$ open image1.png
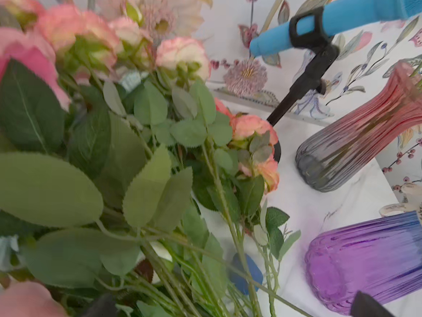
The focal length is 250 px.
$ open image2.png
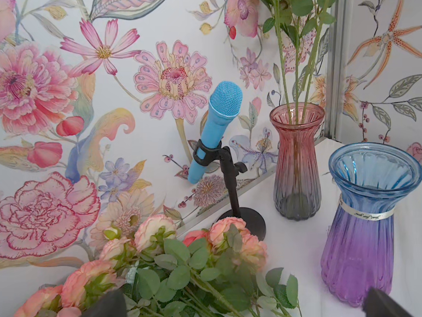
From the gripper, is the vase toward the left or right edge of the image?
right
